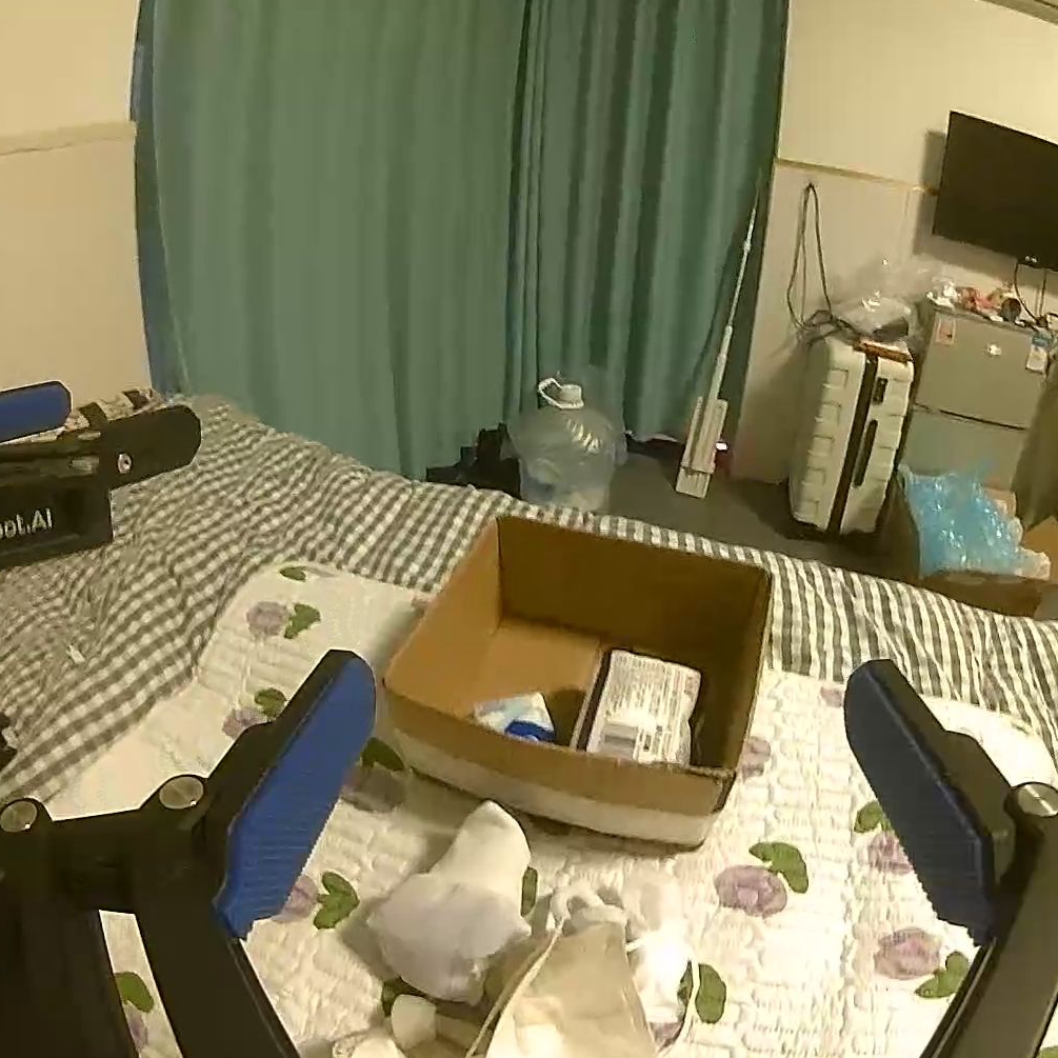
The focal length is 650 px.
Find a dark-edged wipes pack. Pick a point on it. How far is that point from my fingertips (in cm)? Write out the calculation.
Where the fingertips would meet: at (616, 659), depth ≈ 12.9 cm
Dark-edged wipes pack: at (640, 704), depth ≈ 41.7 cm
Ahead = object depth - fingertip depth = 41.7 - 12.9 = 28.8 cm
Right of the fingertips ≈ 1.8 cm
Down from the fingertips ≈ 11.3 cm
Straight-line distance = √(ahead² + right² + down²) = √(28.8² + 1.8² + 11.3²) = 31.0 cm
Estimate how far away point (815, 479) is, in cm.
193.0
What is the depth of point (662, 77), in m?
1.96
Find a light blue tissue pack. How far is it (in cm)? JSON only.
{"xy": [516, 713], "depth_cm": 44.8}
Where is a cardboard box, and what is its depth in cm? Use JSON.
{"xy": [508, 597], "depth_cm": 54.7}
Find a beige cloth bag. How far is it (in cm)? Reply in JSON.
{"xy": [572, 1023], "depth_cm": 26.0}
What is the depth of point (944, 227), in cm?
182.5
